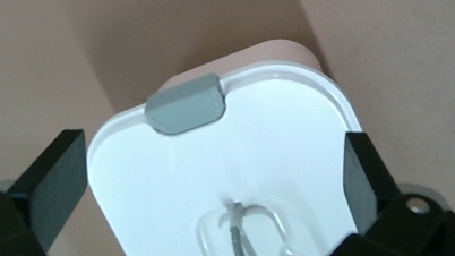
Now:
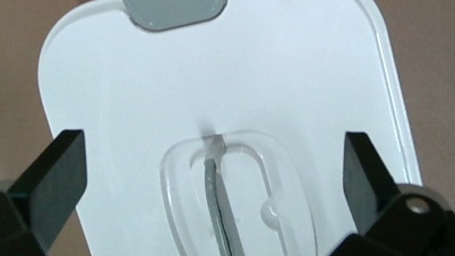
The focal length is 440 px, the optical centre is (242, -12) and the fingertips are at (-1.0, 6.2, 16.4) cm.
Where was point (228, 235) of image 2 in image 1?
out of view
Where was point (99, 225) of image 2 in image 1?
out of view
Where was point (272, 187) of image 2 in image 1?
[285, 233]
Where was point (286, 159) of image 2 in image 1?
[293, 212]
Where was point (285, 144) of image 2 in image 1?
[290, 202]
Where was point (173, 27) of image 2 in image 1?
[188, 130]
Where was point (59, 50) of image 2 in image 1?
[102, 158]
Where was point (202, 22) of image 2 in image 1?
[209, 123]
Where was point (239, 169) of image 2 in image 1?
[257, 226]
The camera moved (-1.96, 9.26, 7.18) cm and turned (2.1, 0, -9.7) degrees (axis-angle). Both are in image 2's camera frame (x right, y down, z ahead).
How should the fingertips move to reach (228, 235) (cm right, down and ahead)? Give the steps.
In image 1: out of view, so can't triangulate
Depth ≈ 29.2 cm
Right of the camera = (x − centre x) × depth ÷ focal length = (228 − 242) × 29.2 ÷ 440 = -0.9 cm
Down from the camera = (y − centre y) × depth ÷ focal length = (235 − (-12)) × 29.2 ÷ 440 = 16.4 cm
From the fingertips = (right, down, depth) − fingertips = (-0.9, 16.4, 29.2) − (-1.0, 6.2, 16.4) = (0.1, 10.2, 12.8) cm
Would closing now pinch that exact spot? no
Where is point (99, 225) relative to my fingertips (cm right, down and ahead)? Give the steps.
In image 1: out of view, so can't triangulate
Depth ≈ 31.2 cm
Right of the camera ≈ -10.3 cm
Down from the camera ≈ 17.0 cm
From the fingertips = (right, down, depth) − fingertips = (-10.3, 17.0, 31.2) − (-1.0, 6.2, 16.4) = (-9.3, 10.8, 14.8) cm
Would closing now pinch that exact spot? no
